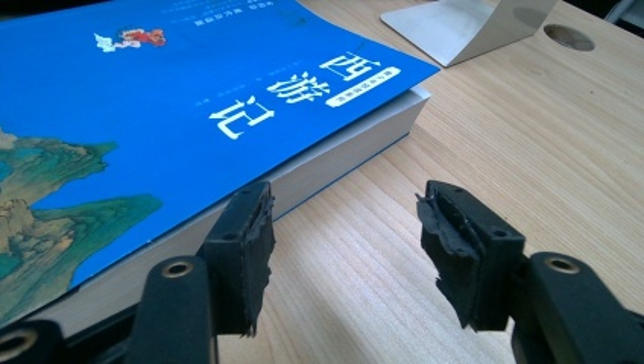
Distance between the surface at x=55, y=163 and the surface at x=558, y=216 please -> ~9.5 in
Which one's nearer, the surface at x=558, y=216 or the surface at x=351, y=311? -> The surface at x=351, y=311
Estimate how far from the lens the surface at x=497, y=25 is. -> ~10.0 in
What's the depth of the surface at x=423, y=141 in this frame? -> ~8.0 in
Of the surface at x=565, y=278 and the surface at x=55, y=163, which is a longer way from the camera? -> The surface at x=55, y=163
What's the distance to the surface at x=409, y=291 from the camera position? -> ~5.7 in
